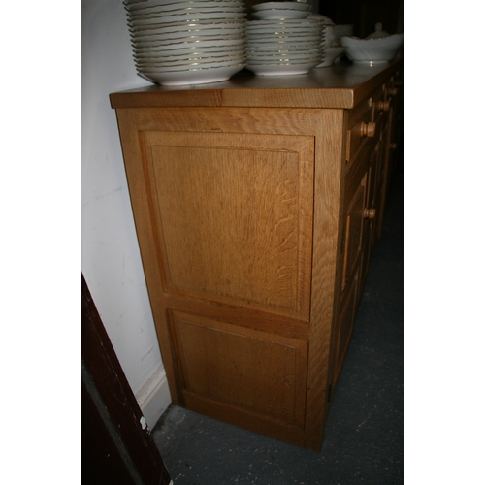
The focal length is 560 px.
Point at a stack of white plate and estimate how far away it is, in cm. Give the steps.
Position in the image: (283, 46)
Opposite edges: (247, 50), (321, 41)
Size in pixels = √((321 − 247)² + (50 − 41)²) = 75 px
True size ≈ 19.5 cm
Depth = focal length × true size / size in pixels = 560 × 19.5 / 75 = 145.6 cm
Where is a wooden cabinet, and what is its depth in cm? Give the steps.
Position in the image: (256, 236)
Opposite edges: (253, 428), (259, 79)
Size in pixels = √((259 − 253)² + (428 − 79)²) = 349 px
True size ≈ 92.7 cm
Depth = focal length × true size / size in pixels = 560 × 92.7 / 349 = 148.7 cm
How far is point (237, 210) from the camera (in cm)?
144.9
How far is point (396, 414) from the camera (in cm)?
186.4
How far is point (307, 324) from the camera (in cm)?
151.5
